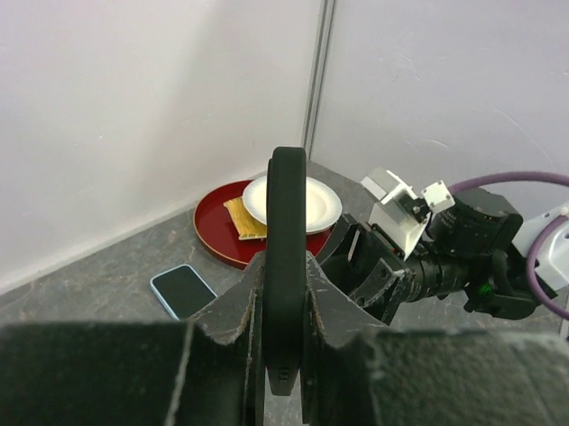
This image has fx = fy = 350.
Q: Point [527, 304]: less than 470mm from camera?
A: Yep.
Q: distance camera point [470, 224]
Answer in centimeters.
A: 31.9cm.
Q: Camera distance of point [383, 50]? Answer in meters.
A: 0.828m.
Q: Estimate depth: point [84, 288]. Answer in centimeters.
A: 58.0cm.
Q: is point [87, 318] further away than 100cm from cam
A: Nope.
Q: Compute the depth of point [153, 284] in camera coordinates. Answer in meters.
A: 0.589m.
